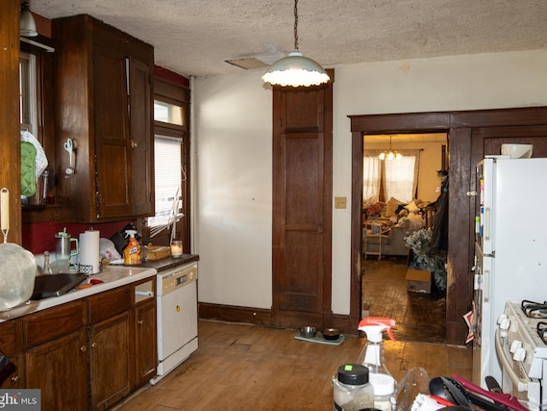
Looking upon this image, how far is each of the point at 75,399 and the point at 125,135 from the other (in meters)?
1.83

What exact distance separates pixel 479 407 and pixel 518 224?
69.9 inches

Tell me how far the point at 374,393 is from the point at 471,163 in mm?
3390

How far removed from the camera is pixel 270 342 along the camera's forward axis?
13.8 feet

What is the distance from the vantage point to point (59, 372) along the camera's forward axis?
8.07 feet

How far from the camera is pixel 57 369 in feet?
8.03

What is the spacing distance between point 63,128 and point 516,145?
3045 millimetres

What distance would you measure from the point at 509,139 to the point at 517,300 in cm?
198

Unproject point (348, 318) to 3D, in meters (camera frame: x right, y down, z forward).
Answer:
(0.74, 1.10, 4.39)

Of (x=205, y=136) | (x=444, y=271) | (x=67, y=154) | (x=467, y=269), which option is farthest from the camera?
(x=444, y=271)

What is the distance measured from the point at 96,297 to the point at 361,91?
297cm

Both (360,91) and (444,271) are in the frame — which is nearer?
(360,91)

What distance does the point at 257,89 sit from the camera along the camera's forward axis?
15.1ft

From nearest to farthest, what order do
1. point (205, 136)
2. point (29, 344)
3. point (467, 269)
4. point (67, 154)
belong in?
point (29, 344) < point (67, 154) < point (467, 269) < point (205, 136)

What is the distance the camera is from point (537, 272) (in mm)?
2452

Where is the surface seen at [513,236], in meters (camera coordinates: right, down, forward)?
(1.36, 0.17, 2.50)

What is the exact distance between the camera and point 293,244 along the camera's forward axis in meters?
4.55

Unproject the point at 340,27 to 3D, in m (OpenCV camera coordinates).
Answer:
(0.49, -1.30, 3.28)

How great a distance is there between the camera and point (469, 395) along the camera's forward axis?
104 cm

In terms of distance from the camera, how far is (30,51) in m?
2.96

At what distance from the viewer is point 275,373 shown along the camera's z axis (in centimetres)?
352

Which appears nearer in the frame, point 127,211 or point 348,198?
point 127,211

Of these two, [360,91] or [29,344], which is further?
[360,91]
